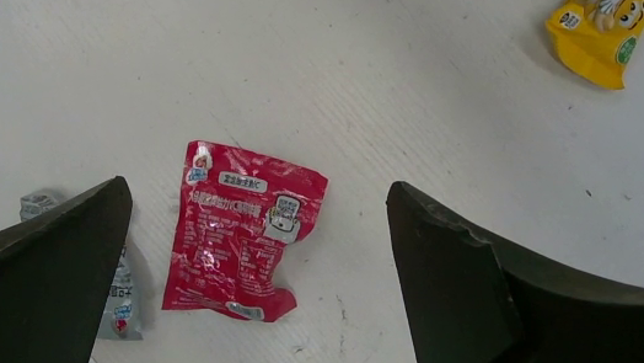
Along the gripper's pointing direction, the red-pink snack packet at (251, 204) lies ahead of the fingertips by 67 millimeters.
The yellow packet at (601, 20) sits 257 millimeters from the camera.
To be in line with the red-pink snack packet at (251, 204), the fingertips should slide 10 millimeters left.
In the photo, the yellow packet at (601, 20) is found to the right of the gripper.
